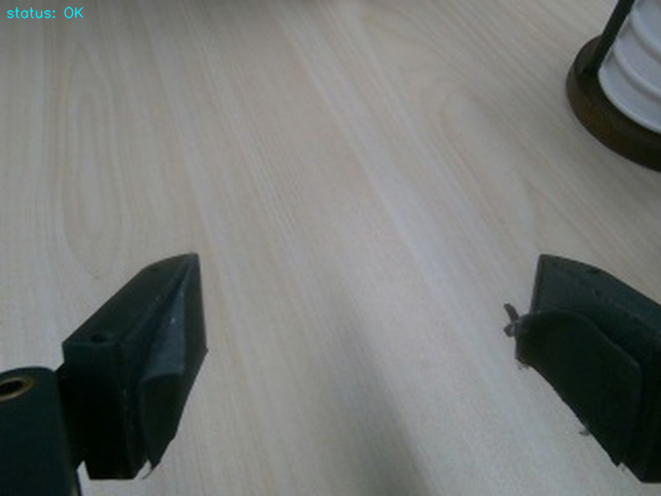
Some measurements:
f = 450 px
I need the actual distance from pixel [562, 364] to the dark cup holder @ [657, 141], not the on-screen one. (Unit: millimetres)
179 millimetres
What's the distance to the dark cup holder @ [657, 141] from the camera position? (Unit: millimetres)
210 millimetres
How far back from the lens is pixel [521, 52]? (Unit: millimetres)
267 millimetres
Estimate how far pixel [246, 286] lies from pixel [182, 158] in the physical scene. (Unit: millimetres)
83 millimetres
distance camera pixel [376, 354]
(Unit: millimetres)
171 millimetres
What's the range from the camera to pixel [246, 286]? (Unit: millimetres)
186 millimetres
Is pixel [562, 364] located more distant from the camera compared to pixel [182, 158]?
no
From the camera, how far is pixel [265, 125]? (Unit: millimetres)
237 millimetres
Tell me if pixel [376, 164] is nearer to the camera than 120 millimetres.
no
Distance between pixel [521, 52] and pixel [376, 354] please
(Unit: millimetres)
207 millimetres
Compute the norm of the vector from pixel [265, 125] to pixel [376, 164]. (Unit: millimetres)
64 millimetres
